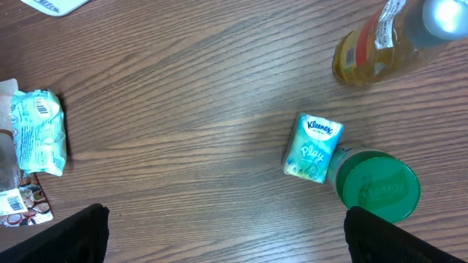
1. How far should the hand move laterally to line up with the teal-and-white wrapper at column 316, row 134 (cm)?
9 cm to the right
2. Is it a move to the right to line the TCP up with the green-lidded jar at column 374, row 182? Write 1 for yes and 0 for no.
1
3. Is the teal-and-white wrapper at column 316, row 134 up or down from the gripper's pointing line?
down
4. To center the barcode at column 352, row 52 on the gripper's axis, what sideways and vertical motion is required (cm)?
11 cm to the right, 5 cm up
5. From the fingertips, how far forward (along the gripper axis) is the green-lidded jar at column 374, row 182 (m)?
roughly 0.10 m
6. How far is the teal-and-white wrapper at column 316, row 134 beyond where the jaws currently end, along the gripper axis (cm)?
roughly 17 cm
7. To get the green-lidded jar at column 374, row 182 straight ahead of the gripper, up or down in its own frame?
down
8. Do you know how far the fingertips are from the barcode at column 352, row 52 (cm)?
roughly 20 cm
